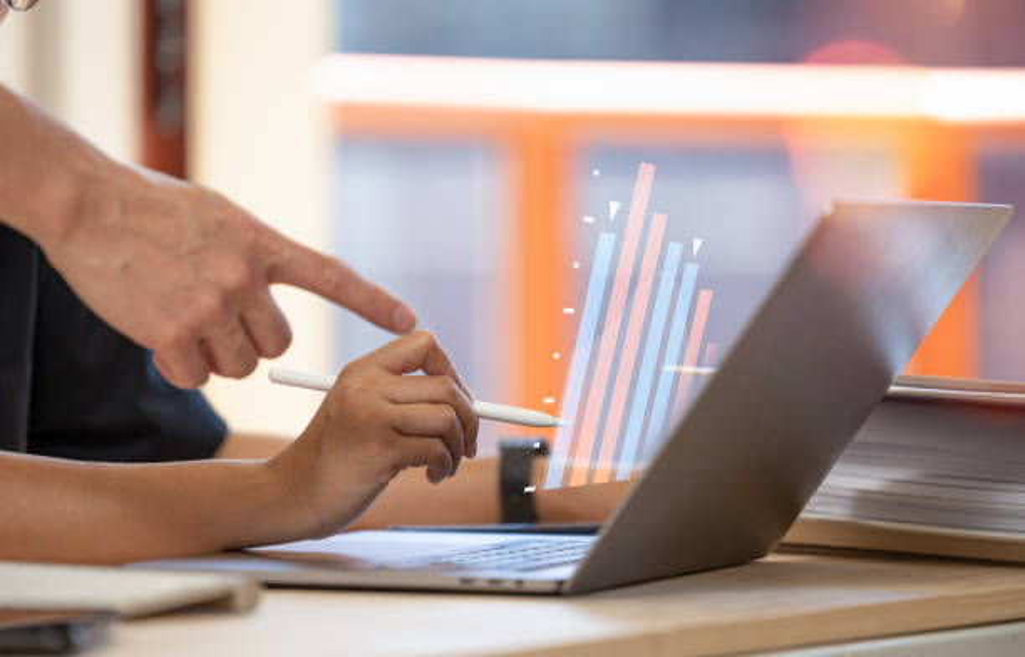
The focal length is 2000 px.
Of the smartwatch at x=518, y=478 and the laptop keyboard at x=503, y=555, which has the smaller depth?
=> the laptop keyboard
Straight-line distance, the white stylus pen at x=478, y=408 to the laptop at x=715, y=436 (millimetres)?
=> 194 millimetres
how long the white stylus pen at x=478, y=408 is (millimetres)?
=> 161 millimetres
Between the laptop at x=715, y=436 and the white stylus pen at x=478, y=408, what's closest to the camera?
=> the laptop
